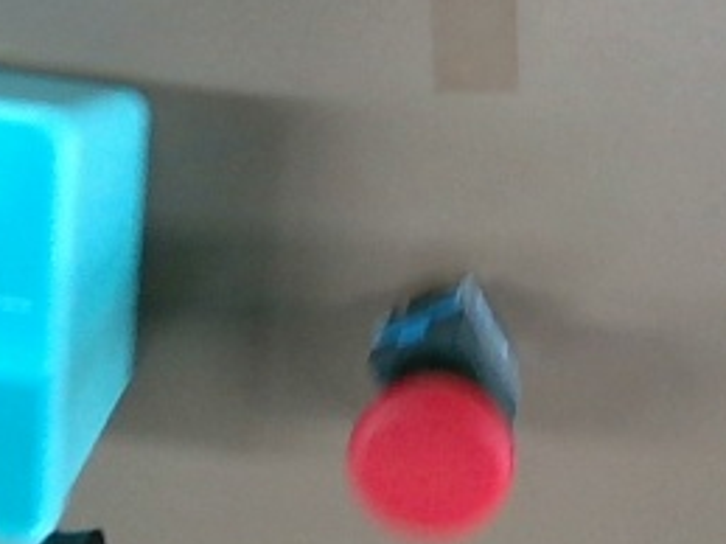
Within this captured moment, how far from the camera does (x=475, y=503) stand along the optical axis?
0.255 meters

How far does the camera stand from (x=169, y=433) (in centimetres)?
34.5

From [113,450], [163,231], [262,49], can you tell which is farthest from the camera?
[113,450]

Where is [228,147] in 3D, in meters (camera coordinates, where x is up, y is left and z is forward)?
(0.036, 0.038, 0.315)

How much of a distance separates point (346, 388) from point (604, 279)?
3.29 inches

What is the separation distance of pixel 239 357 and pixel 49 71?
0.325ft

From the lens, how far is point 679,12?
28.5 centimetres

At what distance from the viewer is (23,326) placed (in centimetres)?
34.0

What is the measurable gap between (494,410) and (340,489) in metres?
0.102

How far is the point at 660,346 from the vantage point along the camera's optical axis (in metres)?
0.316

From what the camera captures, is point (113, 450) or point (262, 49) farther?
point (113, 450)

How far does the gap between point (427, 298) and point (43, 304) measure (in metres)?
0.114

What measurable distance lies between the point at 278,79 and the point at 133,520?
0.478ft

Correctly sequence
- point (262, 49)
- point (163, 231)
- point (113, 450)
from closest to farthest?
point (262, 49) → point (163, 231) → point (113, 450)

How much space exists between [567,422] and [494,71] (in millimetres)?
108

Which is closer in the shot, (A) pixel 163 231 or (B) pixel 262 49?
(B) pixel 262 49

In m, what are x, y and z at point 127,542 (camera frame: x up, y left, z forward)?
(-0.082, 0.071, 0.359)

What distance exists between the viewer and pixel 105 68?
31.2 cm

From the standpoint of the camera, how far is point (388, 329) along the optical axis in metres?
0.308

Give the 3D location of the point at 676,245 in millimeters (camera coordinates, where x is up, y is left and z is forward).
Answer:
(7, -90, 306)

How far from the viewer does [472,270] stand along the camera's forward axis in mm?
317

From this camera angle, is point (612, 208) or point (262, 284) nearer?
point (612, 208)

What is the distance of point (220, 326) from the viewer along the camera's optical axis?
33.2 centimetres
